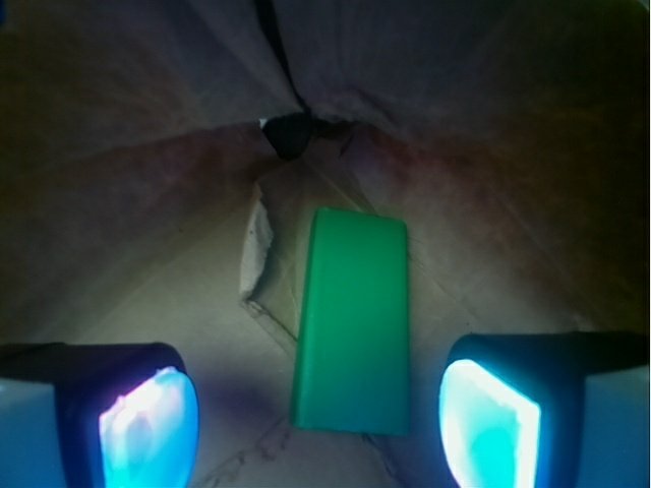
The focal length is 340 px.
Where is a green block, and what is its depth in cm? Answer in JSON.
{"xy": [351, 375], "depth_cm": 8.6}
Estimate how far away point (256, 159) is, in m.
0.123
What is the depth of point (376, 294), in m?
0.095
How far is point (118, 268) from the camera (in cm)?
11.3
